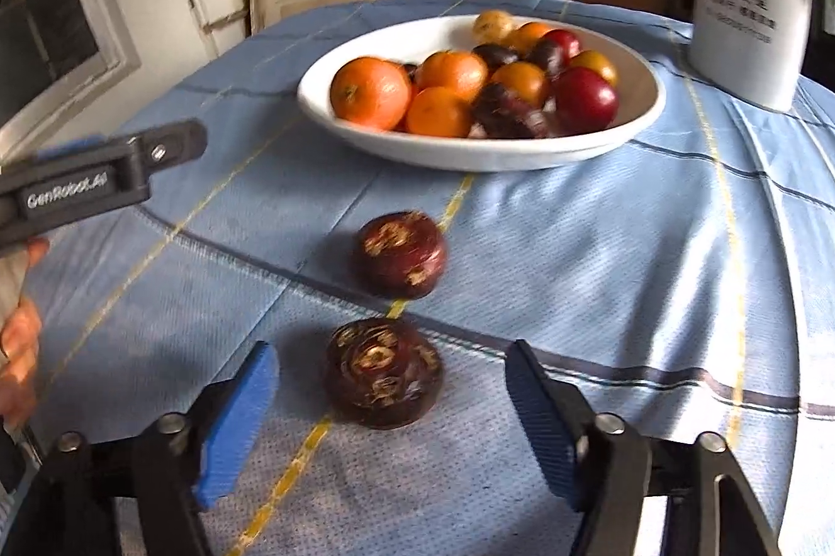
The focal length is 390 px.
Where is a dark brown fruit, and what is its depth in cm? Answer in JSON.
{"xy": [384, 372], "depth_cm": 11.8}
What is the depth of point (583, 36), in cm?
27.3
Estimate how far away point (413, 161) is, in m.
0.189
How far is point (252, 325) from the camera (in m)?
0.164
